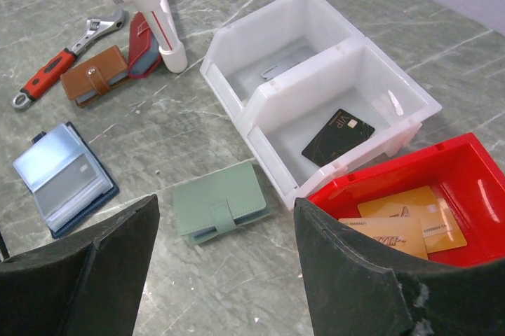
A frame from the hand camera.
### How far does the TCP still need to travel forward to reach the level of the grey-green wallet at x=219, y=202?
112 mm

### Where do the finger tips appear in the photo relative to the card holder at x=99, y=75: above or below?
below

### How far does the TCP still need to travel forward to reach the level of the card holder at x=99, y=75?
331 mm

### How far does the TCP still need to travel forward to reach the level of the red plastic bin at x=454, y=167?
120 mm

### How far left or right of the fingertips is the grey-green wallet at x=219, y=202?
left: 14 mm

